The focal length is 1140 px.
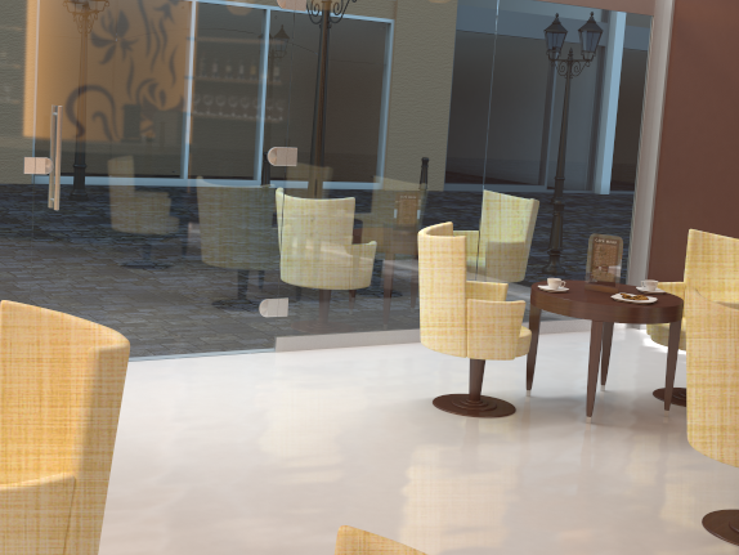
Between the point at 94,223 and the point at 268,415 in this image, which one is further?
the point at 94,223

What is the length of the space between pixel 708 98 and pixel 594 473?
13.6ft

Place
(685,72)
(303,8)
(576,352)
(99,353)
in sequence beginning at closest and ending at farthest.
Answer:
1. (99,353)
2. (303,8)
3. (576,352)
4. (685,72)

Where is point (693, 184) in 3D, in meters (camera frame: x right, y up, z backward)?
(2.49, 0.72, -8.81)

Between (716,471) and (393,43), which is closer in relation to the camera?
(716,471)

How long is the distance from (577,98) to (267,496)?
15.8 feet

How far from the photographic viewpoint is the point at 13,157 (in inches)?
255

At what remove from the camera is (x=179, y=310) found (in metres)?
7.19

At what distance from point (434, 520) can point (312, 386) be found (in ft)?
7.00

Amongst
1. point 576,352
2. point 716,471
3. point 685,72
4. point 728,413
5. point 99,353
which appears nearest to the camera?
point 99,353

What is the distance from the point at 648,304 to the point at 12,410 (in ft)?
12.8

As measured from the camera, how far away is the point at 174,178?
7.02 m

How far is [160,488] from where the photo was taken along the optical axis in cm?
490

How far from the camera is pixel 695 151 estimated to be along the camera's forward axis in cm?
878

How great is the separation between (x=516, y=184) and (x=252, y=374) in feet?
8.75

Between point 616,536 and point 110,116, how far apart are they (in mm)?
3813

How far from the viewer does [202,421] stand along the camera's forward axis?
233 inches

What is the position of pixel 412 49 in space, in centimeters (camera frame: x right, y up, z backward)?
(30, 156, -778)

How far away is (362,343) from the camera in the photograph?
7.96 m

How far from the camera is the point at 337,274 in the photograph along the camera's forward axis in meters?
7.77

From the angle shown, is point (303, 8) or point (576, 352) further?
point (576, 352)

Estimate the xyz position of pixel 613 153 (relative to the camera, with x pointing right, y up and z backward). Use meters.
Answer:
(1.91, 0.97, -8.94)

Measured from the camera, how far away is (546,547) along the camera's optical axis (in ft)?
14.9
